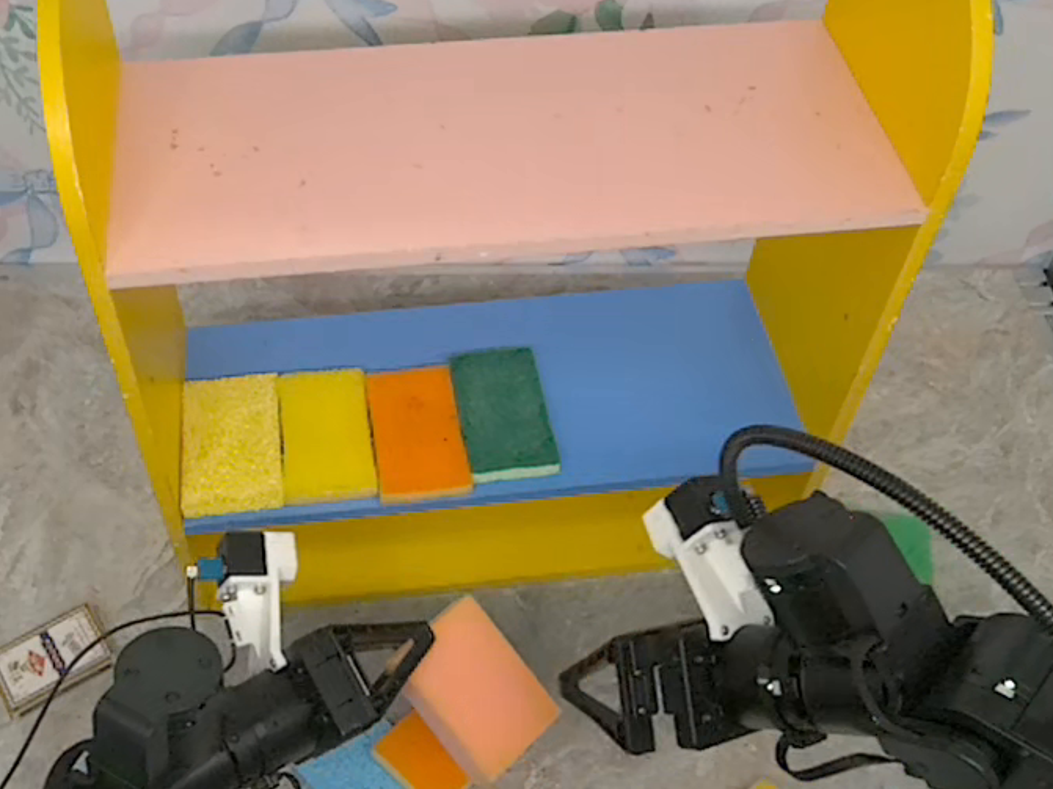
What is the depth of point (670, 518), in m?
0.693
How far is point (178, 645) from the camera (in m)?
0.633
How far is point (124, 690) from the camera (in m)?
0.609
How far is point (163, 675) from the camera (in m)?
0.617
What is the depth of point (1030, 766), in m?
0.505
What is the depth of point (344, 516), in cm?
84.6
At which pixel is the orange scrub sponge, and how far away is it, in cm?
(418, 432), 90.8 cm
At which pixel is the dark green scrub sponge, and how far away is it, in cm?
(507, 436), 89.8 cm
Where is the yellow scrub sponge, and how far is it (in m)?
(325, 432), 0.901 m
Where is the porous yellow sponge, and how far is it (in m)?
(231, 427), 0.908 m
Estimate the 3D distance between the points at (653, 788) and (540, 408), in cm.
30.2
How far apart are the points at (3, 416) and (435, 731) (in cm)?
57.9
